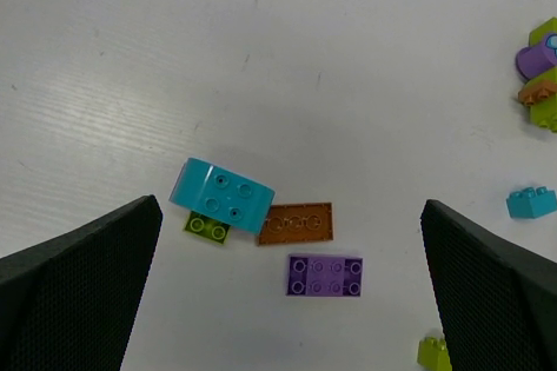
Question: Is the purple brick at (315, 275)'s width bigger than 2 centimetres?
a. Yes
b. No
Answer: a.

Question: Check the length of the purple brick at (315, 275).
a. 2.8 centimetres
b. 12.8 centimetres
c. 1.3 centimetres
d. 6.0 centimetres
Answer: d.

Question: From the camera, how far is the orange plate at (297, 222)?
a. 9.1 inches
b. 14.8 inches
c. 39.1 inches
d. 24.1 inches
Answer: b.

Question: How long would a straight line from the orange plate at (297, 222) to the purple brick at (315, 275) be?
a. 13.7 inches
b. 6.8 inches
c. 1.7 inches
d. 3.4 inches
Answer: c.

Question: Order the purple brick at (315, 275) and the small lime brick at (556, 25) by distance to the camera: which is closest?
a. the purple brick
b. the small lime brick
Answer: a.

